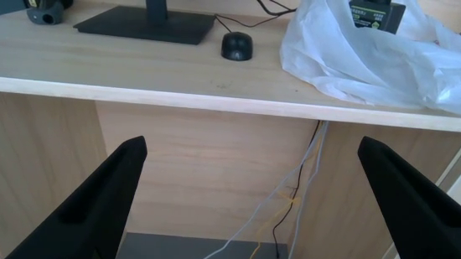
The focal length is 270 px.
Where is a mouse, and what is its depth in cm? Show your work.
Pixel: (237, 43)
Opposite edges: (222, 46), (252, 46)
Apparent span = 252 - 222 = 30 px
Physical span ≈ 4.6 cm
Distance = focal length × physical span / apparent span = 270 × 4.6 / 30 = 41.4 cm
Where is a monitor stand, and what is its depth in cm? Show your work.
Pixel: (157, 24)
Opposite edges: (100, 14), (212, 25)
Apparent span = √((212 - 100)² + (25 - 14)²) = 113 px
Physical span ≈ 21.9 cm
Distance = focal length × physical span / apparent span = 270 × 21.9 / 113 = 52.3 cm
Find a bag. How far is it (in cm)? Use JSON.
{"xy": [417, 68], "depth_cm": 24.9}
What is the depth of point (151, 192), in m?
1.039
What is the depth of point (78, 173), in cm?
76.9
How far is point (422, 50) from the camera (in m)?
0.244
